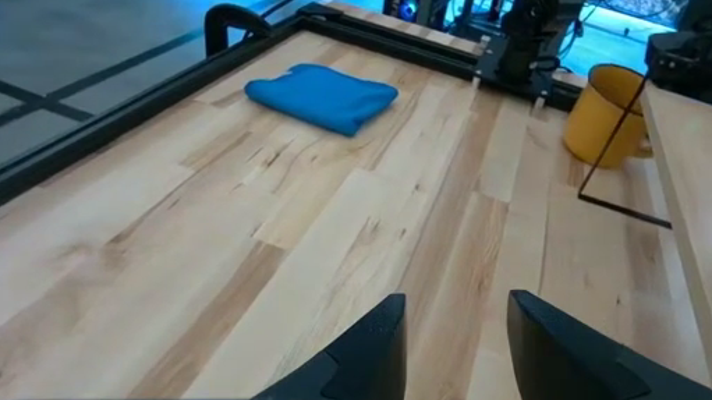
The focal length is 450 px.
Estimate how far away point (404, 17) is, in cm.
248.7
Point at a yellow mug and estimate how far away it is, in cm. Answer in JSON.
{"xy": [612, 87], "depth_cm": 61.0}
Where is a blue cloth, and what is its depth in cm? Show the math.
Location: (318, 95)
Opposite edges: (262, 79), (378, 113)
Apparent size = sqrt((378 - 262)^2 + (113 - 79)^2) = 121 px
Physical size ≈ 15.4 cm
Distance from the camera = focal length * physical size / apparent size = 450 * 15.4 / 121 = 57.3 cm
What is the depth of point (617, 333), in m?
0.403
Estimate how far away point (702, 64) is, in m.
0.503
